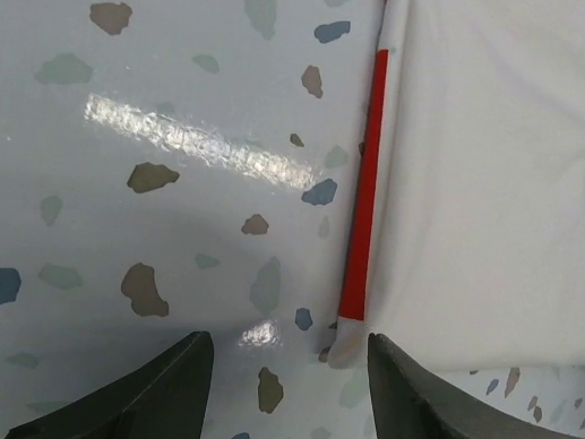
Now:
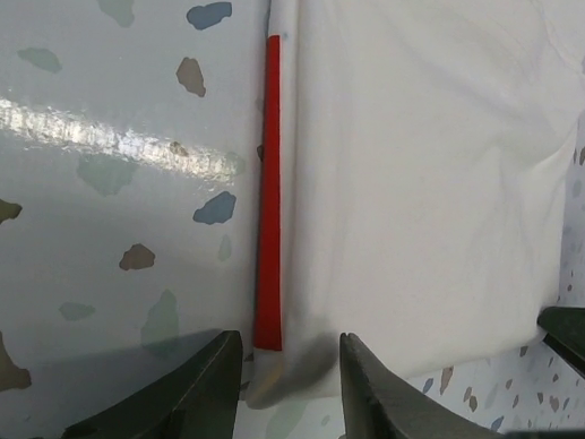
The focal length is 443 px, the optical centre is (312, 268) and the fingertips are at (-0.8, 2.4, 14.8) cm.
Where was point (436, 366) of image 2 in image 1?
[503, 362]
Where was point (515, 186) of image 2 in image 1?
out of view
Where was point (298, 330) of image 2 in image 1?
[380, 304]
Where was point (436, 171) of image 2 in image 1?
[517, 178]
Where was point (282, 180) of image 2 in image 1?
[378, 173]
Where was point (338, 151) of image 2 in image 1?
[429, 151]
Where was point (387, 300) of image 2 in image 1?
[461, 291]
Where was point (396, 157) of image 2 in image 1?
[480, 162]
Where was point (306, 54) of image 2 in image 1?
[409, 67]
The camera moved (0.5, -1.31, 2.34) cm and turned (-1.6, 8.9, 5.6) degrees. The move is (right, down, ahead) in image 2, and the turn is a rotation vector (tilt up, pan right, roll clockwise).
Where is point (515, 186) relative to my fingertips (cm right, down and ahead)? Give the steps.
Same point in image 1: out of view, so can't triangulate
Estimated depth ≈ 24.2 cm
Right of the camera = (x − centre x) × depth / focal length = (515 − 312) × 24.2 / 443 = 11.1 cm
Down from the camera = (y − centre y) × depth / focal length = (186 − 268) × 24.2 / 443 = -4.5 cm
Offset = (right, down, depth) − fingertips = (11.1, -4.5, 24.2) − (-0.8, 2.4, 14.8) = (11.9, -6.9, 9.4) cm
Between the fingers? no
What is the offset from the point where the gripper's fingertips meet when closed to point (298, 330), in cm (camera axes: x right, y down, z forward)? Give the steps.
Same point in image 1: (380, 304)
Lens distortion: small
With the camera's turn undone = (380, 304) rotated by (1.6, -8.9, -5.6) degrees = (313, 288)
Shift in y = 288 − 330 = -42 px
Pixels from centre = 288 − 268 = 20 px
Depth = (focal length × move down − pixels from centre × move ahead) / shift = (443 × (-1.31) − 20 × 2.34) / (-42) = (-580.33 − 46.8) / (-42) = -627.13 / (-42) = 14.9 cm
Right of the camera = (x − centre x) × depth / focal length = (298 − 312) × 14.9 / 443 = -0.5 cm
Down from the camera = (y − centre y) × depth / focal length = (330 − 268) × 14.9 / 443 = 2.1 cm
Offset = (right, down, depth) − fingertips = (-0.5, 2.1, 14.9) − (-0.8, 2.4, 14.8) = (0.3, -0.3, 0.1) cm
Between the fingers? yes
